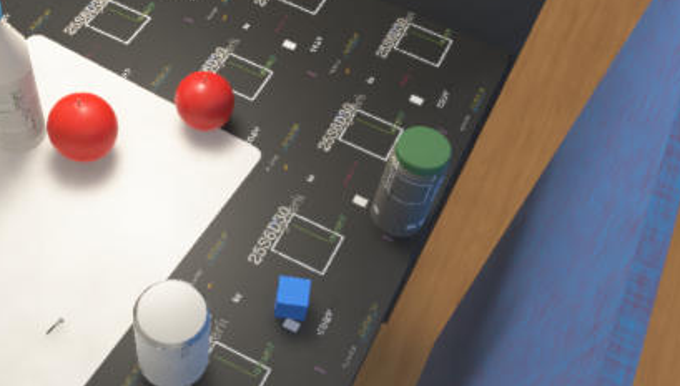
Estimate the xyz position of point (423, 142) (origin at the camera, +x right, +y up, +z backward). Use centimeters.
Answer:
(8.9, 5.4, -87.0)

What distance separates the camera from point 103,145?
0.911 m

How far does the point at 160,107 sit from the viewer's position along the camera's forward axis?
1.016 m

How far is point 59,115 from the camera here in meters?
0.893

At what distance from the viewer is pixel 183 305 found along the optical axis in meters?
0.739

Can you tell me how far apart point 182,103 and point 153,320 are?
1.079 ft

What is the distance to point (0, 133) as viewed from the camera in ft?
2.989

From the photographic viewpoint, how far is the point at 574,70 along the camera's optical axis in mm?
2497

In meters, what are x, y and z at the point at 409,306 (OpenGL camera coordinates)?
(0.167, -0.277, -1.920)

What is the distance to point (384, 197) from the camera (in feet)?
2.997

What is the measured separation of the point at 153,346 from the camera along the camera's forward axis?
71.6cm

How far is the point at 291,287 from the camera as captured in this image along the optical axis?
0.856 metres

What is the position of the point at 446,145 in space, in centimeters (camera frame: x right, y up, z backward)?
(11.4, 5.1, -87.3)
